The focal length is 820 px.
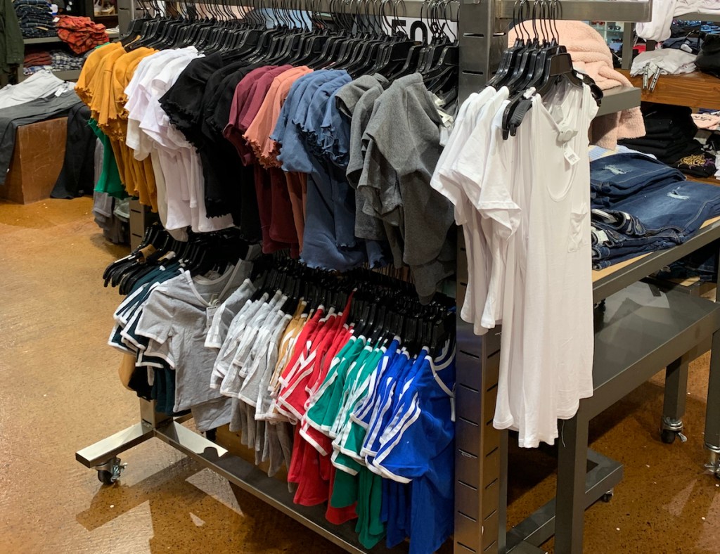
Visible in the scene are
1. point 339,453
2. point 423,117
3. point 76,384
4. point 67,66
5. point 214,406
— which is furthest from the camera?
point 67,66

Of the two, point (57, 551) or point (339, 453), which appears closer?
point (339, 453)

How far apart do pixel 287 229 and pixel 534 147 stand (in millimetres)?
648

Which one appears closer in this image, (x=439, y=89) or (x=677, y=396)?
(x=439, y=89)

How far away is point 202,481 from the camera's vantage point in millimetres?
2684

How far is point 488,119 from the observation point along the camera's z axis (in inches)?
57.5

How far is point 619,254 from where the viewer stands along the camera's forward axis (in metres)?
2.01

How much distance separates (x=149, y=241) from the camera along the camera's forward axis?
2496mm

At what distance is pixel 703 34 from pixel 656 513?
2609 mm

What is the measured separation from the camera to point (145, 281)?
2312 mm

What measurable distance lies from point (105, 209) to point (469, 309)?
3350mm

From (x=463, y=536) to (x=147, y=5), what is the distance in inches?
73.3

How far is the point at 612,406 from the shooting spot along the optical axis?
3.04 metres

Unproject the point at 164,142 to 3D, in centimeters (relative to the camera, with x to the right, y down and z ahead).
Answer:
(-48, -33, 200)

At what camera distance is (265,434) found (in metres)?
2.16

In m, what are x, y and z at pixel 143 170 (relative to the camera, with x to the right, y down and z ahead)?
(-0.60, -0.30, 2.27)

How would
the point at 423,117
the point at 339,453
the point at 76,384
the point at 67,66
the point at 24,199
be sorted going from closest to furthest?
the point at 423,117
the point at 339,453
the point at 76,384
the point at 24,199
the point at 67,66

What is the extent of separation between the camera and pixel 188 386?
2273mm

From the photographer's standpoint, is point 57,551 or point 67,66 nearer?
point 57,551

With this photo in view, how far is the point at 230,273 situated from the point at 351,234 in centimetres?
66

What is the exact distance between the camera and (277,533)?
2.42m

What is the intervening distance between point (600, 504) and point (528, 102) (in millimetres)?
1500

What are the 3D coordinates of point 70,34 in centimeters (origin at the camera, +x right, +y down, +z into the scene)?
(-237, -198, 670)
